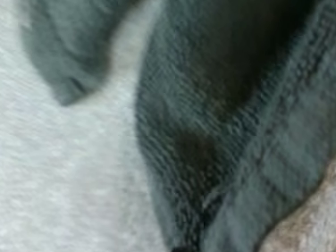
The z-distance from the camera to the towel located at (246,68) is 16 centimeters.
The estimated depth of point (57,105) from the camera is 26 centimeters.
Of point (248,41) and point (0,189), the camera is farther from point (0,189).
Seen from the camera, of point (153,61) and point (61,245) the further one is point (61,245).
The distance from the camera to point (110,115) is 25 centimeters.
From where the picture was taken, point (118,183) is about 25 centimeters away.
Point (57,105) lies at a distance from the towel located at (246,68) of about 12 centimeters.
